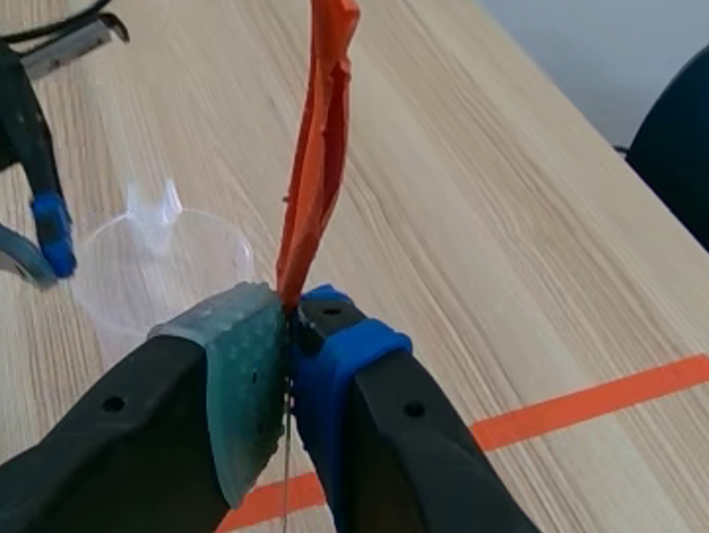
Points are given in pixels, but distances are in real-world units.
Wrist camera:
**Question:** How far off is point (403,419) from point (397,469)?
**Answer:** 0.9 cm

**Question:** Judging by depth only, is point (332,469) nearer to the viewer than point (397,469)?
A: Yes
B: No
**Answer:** B

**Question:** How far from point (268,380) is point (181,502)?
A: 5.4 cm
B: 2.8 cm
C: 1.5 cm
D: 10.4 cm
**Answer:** B

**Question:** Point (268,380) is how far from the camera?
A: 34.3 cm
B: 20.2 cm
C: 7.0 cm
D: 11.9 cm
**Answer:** D

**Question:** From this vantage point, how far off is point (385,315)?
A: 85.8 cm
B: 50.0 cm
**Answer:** B

